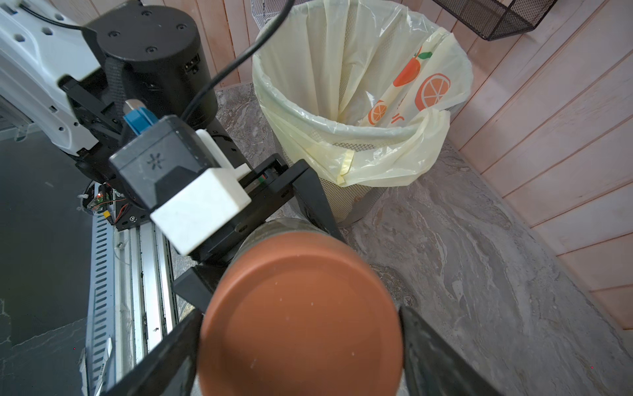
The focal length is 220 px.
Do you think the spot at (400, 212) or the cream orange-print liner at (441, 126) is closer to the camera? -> the cream orange-print liner at (441, 126)
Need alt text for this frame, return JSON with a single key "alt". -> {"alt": "Wrist camera view of a robot gripper holding an object with a round orange-brown end, near a lined mesh bin"}
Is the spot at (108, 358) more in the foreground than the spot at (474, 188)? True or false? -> true
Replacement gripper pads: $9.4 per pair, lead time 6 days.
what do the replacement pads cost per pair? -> They cost $9.4 per pair.
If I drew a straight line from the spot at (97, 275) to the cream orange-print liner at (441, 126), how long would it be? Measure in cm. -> ~58.8 cm
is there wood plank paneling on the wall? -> Yes, pale planks.
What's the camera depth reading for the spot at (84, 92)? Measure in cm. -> ~18.4 cm
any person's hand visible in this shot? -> No hand visible.
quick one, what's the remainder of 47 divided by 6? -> The remainder is 5.
